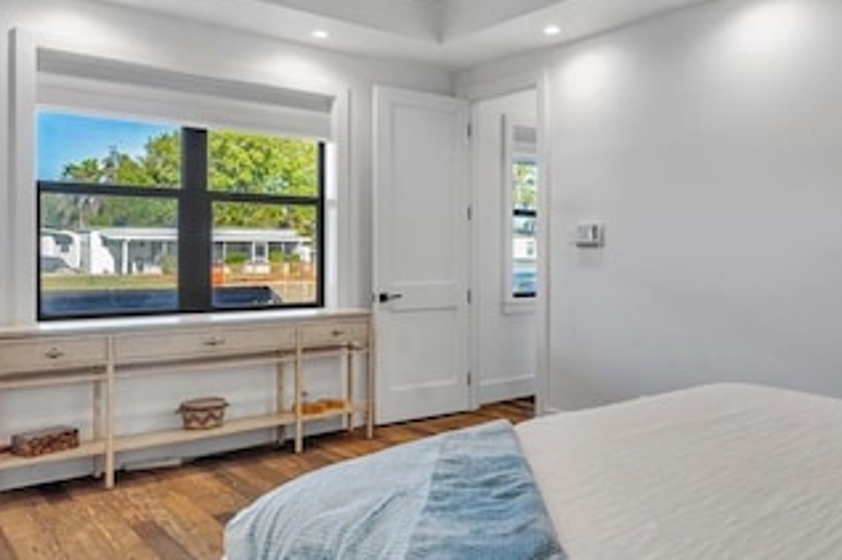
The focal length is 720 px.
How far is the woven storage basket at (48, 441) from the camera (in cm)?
347.7
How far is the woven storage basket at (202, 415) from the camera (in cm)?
392.2
